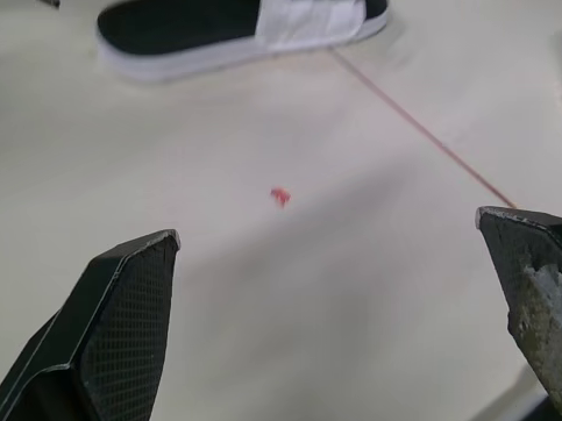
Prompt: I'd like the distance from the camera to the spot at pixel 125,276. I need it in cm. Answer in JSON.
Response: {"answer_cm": 7.5}

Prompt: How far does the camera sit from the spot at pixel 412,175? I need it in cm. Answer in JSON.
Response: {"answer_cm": 30.2}

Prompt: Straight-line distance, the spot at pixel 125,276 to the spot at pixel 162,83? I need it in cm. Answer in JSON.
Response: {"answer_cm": 26.6}

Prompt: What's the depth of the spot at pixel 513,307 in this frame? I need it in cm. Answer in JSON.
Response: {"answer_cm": 8.6}

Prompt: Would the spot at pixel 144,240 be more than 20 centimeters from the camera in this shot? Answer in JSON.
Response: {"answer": false}

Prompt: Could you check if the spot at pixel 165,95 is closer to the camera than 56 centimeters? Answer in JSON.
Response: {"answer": true}

